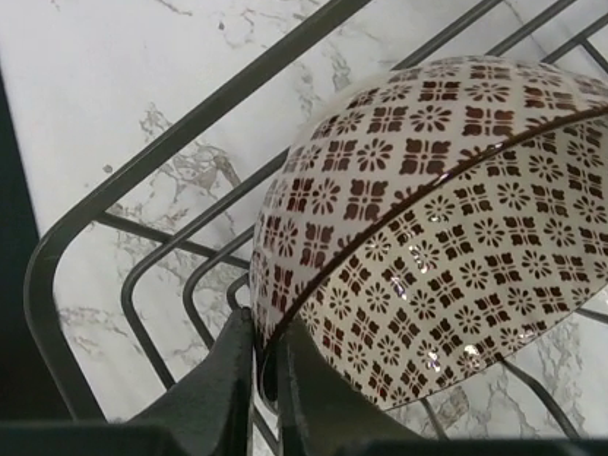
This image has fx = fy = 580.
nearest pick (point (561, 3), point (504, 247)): point (504, 247)
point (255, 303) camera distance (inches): 5.1
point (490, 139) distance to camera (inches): 4.0
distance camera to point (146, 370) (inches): 10.0
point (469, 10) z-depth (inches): 9.3
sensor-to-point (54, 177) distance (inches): 10.8
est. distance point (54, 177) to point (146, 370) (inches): 4.1
